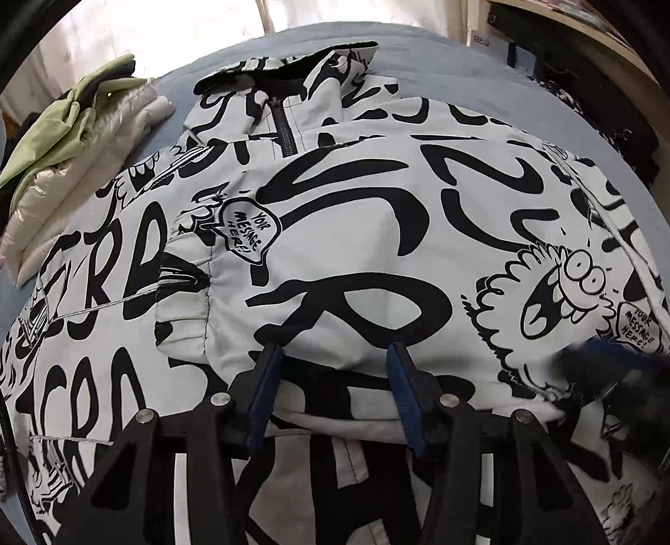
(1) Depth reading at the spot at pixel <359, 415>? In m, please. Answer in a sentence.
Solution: From the lens, the spot at pixel <359, 415> is about 0.098 metres away.
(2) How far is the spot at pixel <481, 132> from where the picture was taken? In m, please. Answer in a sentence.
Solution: Seen from the camera, the spot at pixel <481, 132> lies at a depth of 0.213 metres.
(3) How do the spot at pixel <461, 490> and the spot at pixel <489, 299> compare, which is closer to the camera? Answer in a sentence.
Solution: Weighing the spot at pixel <461, 490> against the spot at pixel <489, 299> for camera distance, the nearer is the spot at pixel <461, 490>.
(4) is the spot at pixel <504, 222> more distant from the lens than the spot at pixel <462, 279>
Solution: yes
